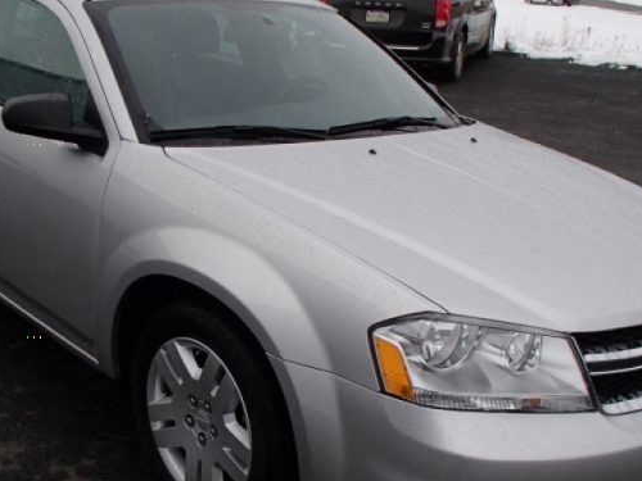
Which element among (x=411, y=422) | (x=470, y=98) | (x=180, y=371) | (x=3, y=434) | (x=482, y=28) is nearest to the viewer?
(x=411, y=422)

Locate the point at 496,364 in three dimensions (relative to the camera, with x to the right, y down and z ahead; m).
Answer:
(0.41, 0.29, 1.95)

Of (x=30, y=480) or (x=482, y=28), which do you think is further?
(x=482, y=28)

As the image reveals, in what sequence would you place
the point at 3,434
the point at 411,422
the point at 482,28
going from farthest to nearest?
the point at 482,28 > the point at 3,434 > the point at 411,422

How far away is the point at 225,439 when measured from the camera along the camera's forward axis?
7.48 feet

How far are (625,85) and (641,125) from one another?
301cm

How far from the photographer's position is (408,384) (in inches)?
75.4

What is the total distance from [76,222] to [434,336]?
134cm

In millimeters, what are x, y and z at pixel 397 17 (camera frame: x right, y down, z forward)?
(963, -2831, 10647)

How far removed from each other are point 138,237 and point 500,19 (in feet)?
89.7

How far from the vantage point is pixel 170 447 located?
8.23ft

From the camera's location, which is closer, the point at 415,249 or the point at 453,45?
the point at 415,249

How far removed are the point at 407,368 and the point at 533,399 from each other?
0.30 meters

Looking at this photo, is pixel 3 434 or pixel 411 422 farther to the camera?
pixel 3 434

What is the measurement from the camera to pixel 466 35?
1187cm

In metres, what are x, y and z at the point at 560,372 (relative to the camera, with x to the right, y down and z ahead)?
(0.57, 0.31, 1.97)

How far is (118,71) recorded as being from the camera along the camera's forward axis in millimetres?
2779

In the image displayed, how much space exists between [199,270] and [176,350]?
30 centimetres

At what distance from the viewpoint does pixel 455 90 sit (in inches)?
433

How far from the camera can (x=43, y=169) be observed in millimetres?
2838

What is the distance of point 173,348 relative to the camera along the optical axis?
2.40 m

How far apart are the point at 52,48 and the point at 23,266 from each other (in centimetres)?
81

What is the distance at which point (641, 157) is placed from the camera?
7.74m
